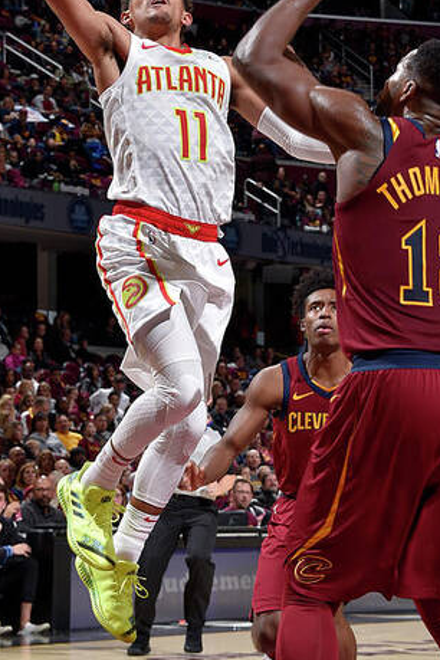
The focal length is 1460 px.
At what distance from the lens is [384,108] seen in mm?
4953

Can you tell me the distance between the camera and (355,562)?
457 centimetres

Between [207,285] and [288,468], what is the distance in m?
1.24

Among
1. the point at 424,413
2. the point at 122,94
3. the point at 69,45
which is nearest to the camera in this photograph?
the point at 424,413

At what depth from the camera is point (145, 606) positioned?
11.0 meters

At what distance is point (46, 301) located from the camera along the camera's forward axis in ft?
93.9

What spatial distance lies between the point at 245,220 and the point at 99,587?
21.0m

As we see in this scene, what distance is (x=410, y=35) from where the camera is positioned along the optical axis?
3560 centimetres

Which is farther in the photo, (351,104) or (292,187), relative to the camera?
(292,187)

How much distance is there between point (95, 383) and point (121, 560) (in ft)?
50.1

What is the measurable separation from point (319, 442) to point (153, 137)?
5.74ft

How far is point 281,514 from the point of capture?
693 centimetres

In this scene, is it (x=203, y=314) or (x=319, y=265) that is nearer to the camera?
(x=203, y=314)

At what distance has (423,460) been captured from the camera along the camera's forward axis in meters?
4.52

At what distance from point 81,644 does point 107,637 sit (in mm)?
596

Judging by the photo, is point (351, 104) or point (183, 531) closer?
point (351, 104)

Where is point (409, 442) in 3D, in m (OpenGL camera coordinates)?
(0.58, -0.34, -4.50)

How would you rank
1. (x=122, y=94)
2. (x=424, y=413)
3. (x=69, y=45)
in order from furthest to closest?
(x=69, y=45)
(x=122, y=94)
(x=424, y=413)

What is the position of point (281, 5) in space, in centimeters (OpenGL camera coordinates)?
(20, 106, -476)

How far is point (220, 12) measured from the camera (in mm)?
33356

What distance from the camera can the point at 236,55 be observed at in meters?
4.77

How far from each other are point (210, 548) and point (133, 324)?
6.02 meters

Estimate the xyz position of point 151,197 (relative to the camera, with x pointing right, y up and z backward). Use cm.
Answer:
(-27, 53, -585)
